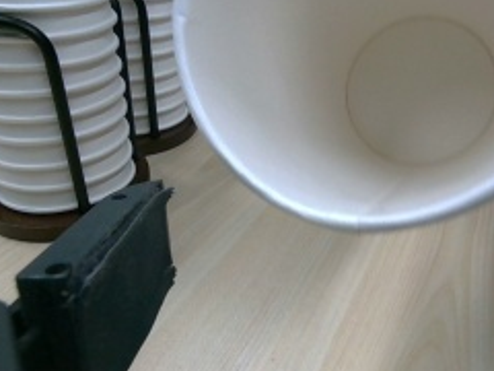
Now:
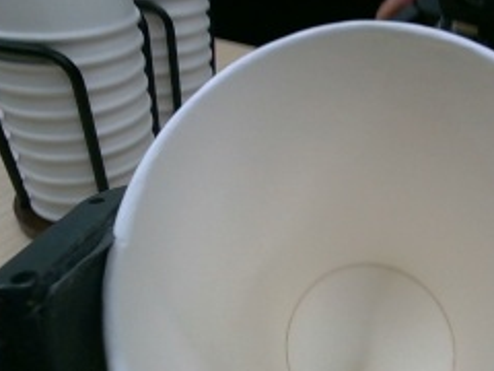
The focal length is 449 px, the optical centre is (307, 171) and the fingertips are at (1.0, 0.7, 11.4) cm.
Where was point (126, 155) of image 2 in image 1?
[100, 139]
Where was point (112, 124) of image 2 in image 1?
[85, 105]
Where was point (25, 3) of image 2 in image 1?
out of view
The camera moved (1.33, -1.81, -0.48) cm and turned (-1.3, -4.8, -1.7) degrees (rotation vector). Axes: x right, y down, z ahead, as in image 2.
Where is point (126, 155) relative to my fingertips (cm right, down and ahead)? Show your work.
Match in image 1: (100, 139)
Lens distortion: small
With the camera's turn undone = (100, 139) rotated by (1.3, 4.8, 1.7) degrees = (145, 125)
Disparity in y = 125 - 155 = -30 px
Pixels from centre = 125 - 171 = -46 px
Depth = (focal length * move down - pixels from centre * move ahead) / disparity = (449 * (-1.81) - (-46) * (-0.48)) / (-30) = (-812.69 - 22.08) / (-30) = -834.77 / (-30) = 27.8 cm
Right of the camera = (x - centre x) * depth / focal length = (126 - 307) * 27.8 / 449 = -11.2 cm
Down from the camera = (y - centre y) * depth / focal length = (155 - 171) * 27.8 / 449 = -1.0 cm
Offset = (right, down, depth) - fingertips = (-11.2, -1.0, 27.8) - (1.0, 0.7, 11.4) = (-12.2, -1.7, 16.4) cm
Would closing now pinch that exact spot? no
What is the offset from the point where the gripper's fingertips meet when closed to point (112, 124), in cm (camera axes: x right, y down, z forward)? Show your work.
Match in image 1: (85, 105)
Lens distortion: small
With the camera's turn undone = (85, 105) rotated by (1.3, 4.8, 1.7) degrees = (131, 91)
Disparity in y = 91 - 124 = -33 px
Pixels from centre = 91 - 171 = -80 px
Depth = (focal length * move down - pixels from centre * move ahead) / disparity = (449 * (-1.81) - (-80) * (-0.48)) / (-33) = (-812.69 - 38.4) / (-33) = -851.09 / (-33) = 25.8 cm
Right of the camera = (x - centre x) * depth / focal length = (112 - 307) * 25.8 / 449 = -11.2 cm
Down from the camera = (y - centre y) * depth / focal length = (124 - 171) * 25.8 / 449 = -2.7 cm
Offset = (right, down, depth) - fingertips = (-11.2, -2.7, 25.8) - (1.0, 0.7, 11.4) = (-12.2, -3.4, 14.4) cm
Would closing now pinch that exact spot? no
